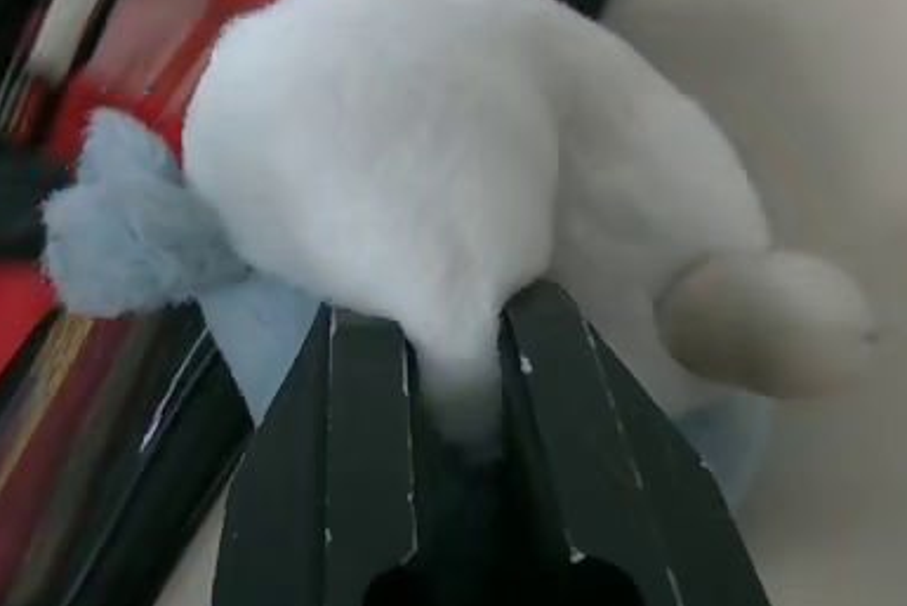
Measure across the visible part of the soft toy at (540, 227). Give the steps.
Physical span ≈ 8.3 cm
Edges: (87, 141), (855, 287)
Span in pixels = √((855 - 87)² + (287 - 141)²) = 782 px
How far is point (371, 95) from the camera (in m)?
0.087
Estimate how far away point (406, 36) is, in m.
0.092
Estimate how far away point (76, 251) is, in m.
0.099
